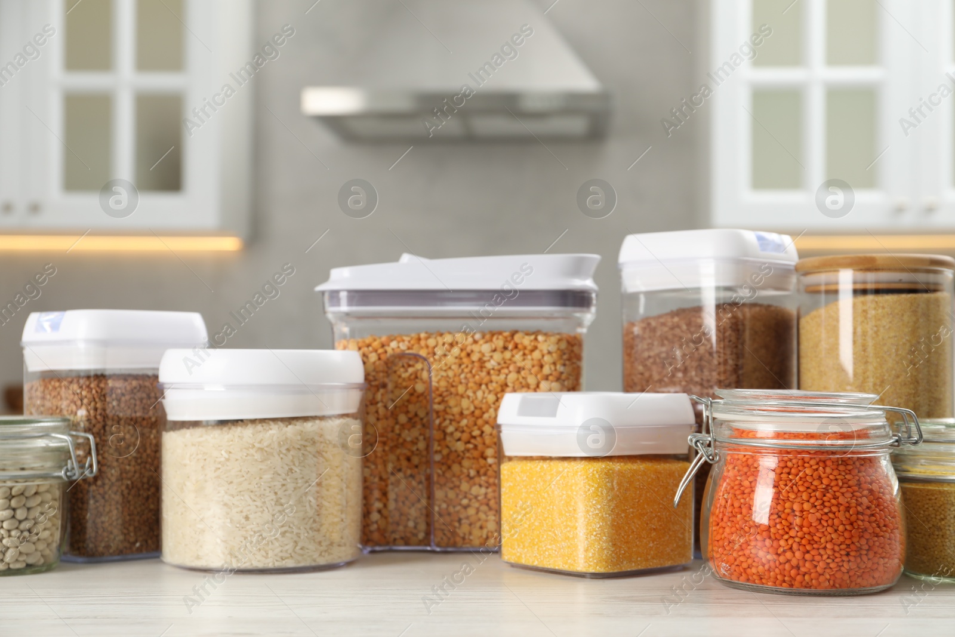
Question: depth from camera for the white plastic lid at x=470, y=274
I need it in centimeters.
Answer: 77.1 cm

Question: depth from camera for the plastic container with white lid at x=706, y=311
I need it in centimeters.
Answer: 76.4 cm

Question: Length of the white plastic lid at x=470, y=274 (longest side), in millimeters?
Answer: 171 mm

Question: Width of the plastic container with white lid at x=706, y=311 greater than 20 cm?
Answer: no

